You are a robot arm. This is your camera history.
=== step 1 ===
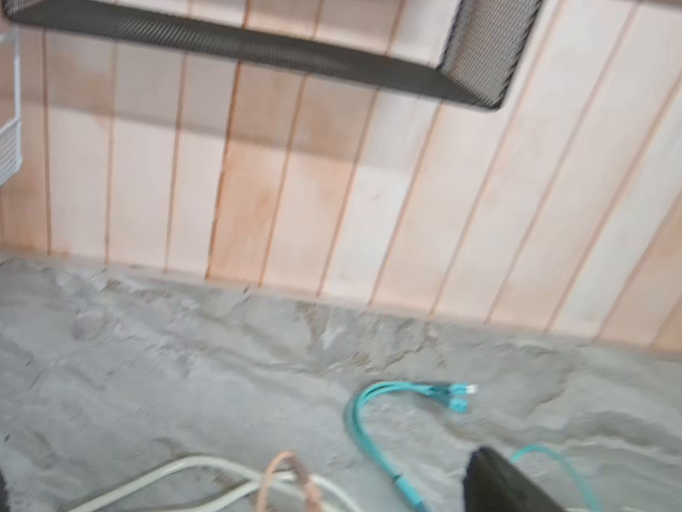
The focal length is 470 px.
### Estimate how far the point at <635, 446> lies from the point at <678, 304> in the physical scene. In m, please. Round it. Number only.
0.23

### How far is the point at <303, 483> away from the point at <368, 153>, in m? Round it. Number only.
0.30

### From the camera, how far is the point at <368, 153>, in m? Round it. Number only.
0.51

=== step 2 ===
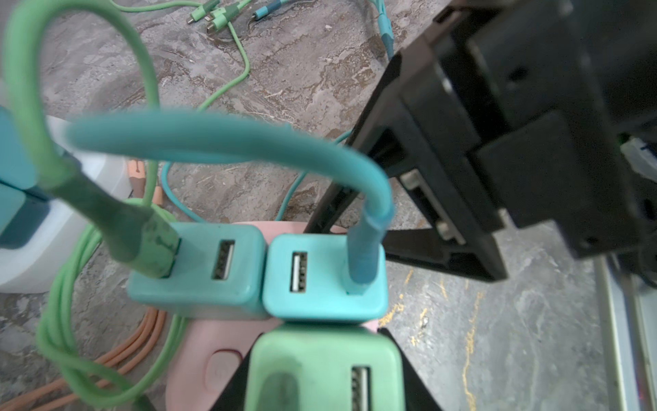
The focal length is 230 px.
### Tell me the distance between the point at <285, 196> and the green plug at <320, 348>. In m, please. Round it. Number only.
0.12

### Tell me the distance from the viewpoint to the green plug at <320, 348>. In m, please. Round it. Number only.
0.06

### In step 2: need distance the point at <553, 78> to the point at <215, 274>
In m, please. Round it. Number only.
0.10

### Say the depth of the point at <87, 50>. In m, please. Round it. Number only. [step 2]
0.22

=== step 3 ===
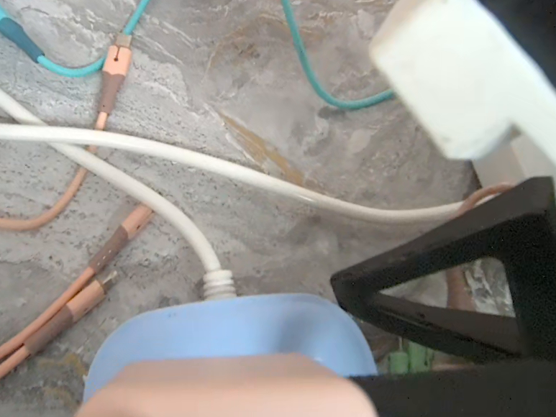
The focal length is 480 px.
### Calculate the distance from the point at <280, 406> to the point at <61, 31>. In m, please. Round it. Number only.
0.21

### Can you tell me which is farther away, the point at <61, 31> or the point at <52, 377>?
point at <61, 31>

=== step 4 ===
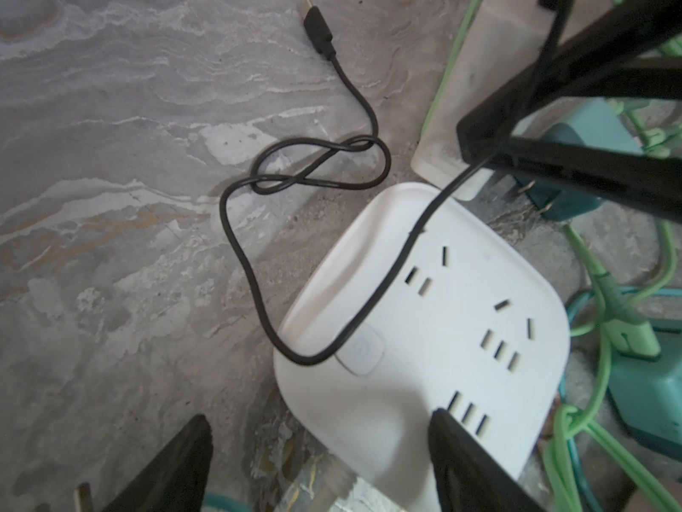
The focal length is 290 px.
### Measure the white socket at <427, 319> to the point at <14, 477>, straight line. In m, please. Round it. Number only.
0.15

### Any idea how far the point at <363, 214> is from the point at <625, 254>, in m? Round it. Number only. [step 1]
0.31

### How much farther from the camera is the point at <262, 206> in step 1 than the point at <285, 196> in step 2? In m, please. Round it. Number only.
0.35

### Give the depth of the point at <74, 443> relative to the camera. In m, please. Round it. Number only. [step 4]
0.10

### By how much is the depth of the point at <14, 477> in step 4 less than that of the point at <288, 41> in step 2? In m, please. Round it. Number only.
0.14

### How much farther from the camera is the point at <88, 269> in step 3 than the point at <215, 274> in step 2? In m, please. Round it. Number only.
0.11

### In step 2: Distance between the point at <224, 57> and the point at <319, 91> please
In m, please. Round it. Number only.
0.10

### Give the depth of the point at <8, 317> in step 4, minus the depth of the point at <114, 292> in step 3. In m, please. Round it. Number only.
-0.09

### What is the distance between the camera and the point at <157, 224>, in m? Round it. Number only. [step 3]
0.20

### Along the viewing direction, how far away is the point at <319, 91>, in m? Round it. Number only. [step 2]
0.21

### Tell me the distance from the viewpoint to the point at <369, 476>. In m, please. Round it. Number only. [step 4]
0.09

